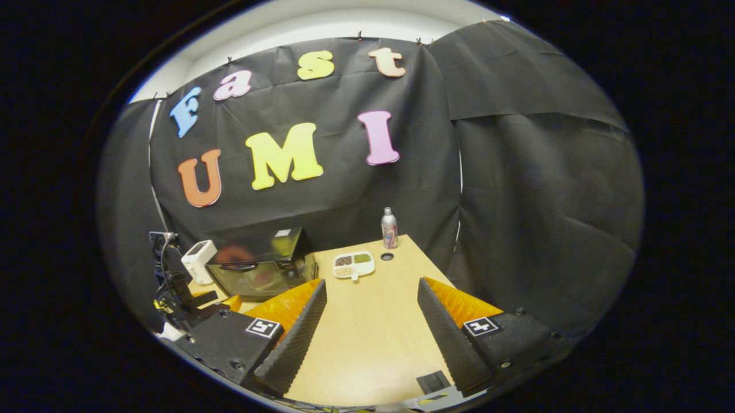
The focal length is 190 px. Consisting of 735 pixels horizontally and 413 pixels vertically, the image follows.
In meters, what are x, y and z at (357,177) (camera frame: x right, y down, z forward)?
(-0.056, -0.177, 0.840)

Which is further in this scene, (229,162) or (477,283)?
(477,283)

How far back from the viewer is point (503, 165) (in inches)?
24.64

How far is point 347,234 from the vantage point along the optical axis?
904 millimetres

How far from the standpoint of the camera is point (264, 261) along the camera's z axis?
416mm

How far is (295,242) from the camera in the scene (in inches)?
19.90

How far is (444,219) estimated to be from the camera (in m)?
0.995

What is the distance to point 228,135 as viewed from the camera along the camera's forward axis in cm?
61.8

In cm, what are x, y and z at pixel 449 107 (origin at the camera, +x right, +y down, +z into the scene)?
(46.2, -67.4, 81.3)

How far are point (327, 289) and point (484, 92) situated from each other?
115.5 centimetres

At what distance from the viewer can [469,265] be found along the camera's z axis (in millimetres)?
950

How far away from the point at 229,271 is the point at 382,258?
55.6cm

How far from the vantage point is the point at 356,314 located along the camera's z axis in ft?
1.409

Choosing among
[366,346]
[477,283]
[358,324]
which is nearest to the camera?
[366,346]

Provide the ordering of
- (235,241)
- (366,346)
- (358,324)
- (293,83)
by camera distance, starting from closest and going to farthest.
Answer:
(366,346) < (358,324) < (235,241) < (293,83)

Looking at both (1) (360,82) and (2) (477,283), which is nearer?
(1) (360,82)

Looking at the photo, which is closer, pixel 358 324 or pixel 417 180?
pixel 358 324

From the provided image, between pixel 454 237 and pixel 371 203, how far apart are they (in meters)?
0.591

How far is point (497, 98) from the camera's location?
498mm

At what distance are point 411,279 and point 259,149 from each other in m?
0.892

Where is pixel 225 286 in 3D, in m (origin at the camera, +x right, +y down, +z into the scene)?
(-0.487, 0.290, 0.418)

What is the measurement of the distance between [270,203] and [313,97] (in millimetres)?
635

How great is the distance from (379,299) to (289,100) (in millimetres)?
1045
